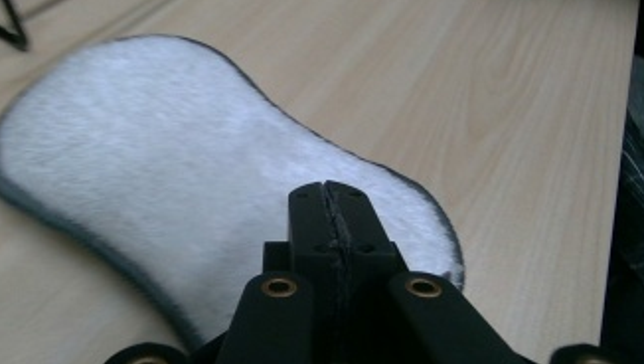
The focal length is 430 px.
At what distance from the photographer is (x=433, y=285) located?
7.3 cm

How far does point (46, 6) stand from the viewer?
186mm

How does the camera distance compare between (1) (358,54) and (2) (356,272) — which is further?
(1) (358,54)

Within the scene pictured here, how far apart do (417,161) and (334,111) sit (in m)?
0.043

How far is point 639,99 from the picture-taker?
1.450m

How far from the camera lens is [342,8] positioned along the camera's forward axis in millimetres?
242

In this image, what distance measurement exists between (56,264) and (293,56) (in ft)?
0.452

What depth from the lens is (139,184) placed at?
5.56 inches

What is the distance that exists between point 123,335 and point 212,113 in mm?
84

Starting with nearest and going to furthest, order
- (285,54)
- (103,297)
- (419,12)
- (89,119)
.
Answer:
(103,297) → (89,119) → (285,54) → (419,12)

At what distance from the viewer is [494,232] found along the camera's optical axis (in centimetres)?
18.1

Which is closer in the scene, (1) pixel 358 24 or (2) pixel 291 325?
(2) pixel 291 325

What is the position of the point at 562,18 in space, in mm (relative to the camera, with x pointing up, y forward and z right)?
(106, 295, 156)

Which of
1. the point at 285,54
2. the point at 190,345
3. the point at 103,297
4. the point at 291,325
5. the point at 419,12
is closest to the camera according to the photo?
the point at 291,325

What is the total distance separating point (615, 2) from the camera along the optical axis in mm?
326

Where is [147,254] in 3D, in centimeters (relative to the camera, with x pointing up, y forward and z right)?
(-2.3, 13.1, -5.5)

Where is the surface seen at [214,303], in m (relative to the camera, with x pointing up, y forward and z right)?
(-0.032, 0.112, -0.029)

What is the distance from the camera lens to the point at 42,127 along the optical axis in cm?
14.5

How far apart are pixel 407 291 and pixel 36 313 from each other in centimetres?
11.2

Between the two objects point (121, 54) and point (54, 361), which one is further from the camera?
point (121, 54)

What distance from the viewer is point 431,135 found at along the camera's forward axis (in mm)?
203

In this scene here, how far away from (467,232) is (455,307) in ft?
0.382

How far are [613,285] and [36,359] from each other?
281 millimetres
